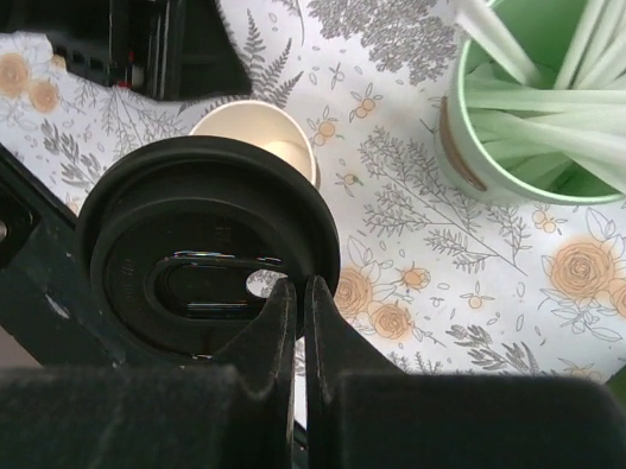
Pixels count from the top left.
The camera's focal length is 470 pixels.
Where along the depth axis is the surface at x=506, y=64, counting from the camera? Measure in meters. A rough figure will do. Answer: about 0.23 m
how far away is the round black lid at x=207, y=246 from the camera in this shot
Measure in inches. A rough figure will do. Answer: about 6 in
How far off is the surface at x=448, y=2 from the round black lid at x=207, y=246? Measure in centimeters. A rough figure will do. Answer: about 29 cm
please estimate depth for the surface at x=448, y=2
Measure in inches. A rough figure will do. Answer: about 13 in
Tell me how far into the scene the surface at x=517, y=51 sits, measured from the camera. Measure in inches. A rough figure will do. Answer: about 9 in
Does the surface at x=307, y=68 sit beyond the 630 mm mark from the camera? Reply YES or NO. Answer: NO
